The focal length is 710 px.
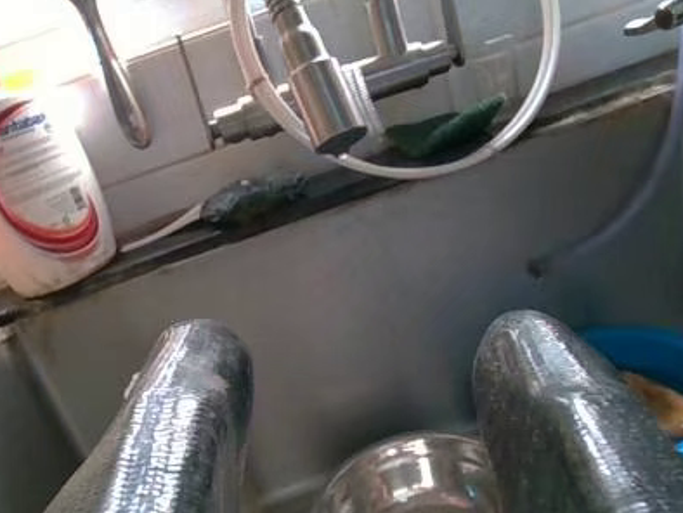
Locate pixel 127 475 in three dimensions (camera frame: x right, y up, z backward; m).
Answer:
(-0.020, -0.020, -0.060)

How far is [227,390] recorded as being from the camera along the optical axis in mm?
82

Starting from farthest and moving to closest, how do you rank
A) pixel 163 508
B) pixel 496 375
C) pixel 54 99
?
1. pixel 54 99
2. pixel 496 375
3. pixel 163 508

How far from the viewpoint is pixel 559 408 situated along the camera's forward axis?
2.85 inches

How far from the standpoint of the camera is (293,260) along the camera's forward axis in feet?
1.60

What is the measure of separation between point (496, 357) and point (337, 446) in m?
0.47

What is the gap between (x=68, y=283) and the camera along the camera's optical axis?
0.47 m

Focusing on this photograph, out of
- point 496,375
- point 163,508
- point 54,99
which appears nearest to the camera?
point 163,508

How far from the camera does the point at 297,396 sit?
51.9 cm

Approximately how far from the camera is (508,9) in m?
0.52

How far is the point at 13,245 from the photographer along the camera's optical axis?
45.3 centimetres

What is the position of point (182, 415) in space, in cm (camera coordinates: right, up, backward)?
(-1.7, -1.6, -7.0)

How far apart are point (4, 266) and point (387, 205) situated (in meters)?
0.27

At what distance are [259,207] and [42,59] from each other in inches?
7.61

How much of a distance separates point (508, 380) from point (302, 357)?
1.419ft

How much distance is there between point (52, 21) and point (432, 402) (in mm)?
401

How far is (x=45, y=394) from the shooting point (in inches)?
18.58

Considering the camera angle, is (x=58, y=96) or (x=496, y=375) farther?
(x=58, y=96)

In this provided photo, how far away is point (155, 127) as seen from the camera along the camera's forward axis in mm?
515

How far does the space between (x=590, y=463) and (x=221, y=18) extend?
50.1cm

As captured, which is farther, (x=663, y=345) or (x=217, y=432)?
(x=663, y=345)

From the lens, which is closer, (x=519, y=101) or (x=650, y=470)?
(x=650, y=470)

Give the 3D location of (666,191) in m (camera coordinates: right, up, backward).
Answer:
(0.240, 0.047, -0.522)
